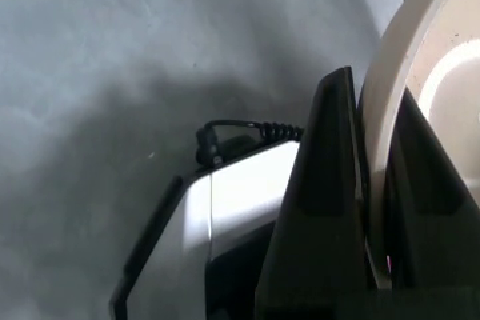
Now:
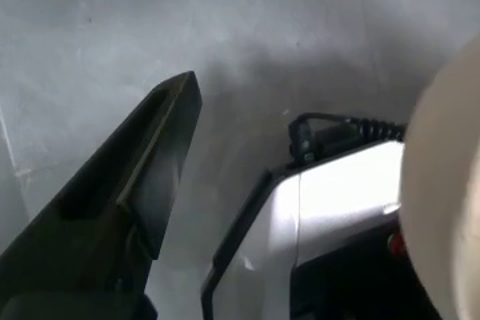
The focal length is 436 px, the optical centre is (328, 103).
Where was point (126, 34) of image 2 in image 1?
[12, 54]
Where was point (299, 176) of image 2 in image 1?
[210, 176]
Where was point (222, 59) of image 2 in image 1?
[118, 79]
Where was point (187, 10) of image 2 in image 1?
[81, 30]
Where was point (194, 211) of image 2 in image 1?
[89, 236]
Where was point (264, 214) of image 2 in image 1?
[178, 215]
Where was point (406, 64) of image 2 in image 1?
[294, 83]
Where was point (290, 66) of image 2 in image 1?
[187, 85]
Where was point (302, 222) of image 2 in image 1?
[213, 218]
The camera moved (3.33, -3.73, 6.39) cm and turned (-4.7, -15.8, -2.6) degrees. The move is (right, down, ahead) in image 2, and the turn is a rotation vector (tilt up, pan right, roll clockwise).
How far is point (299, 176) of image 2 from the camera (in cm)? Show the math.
Match in image 1: (210, 176)
Lens distortion: small
With the camera's turn undone = (210, 176) rotated by (4.7, 15.8, 2.6) degrees = (331, 135)
Shift in y = 135 − 176 = -41 px
Pixels from centre = 135 − 103 = 32 px
Depth = (focal length × move down − pixels from centre × move ahead) / shift = (436 × (-3.73) − 32 × 6.39) / (-41) = (-1626.28 − 204.48) / (-41) = -1830.76 / (-41) = 44.7 cm
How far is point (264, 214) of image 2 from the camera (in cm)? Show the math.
Match in image 1: (178, 215)
Lens distortion: small
With the camera's turn undone = (178, 215) rotated by (4.7, 15.8, 2.6) degrees = (301, 169)
Shift in y = 169 − 214 = -45 px
Pixels from centre = 169 − 103 = 66 px
Depth = (focal length × move down − pixels from centre × move ahead) / shift = (436 × (-3.73) − 66 × 6.39) / (-45) = (-1626.28 − 421.74) / (-45) = -2048.02 / (-45) = 45.5 cm
